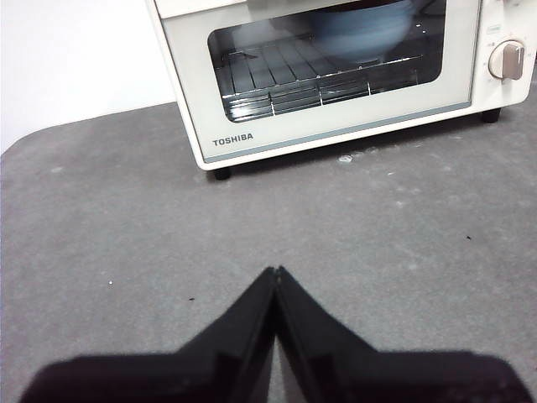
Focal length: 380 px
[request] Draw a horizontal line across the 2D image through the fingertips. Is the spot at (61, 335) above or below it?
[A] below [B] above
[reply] A
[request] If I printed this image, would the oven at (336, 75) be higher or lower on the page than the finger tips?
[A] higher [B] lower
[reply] A
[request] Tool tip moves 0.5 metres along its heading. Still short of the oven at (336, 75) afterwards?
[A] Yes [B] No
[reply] B
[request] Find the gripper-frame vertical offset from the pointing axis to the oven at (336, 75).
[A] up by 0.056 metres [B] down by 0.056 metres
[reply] A
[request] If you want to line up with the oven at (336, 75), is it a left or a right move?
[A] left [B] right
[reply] B
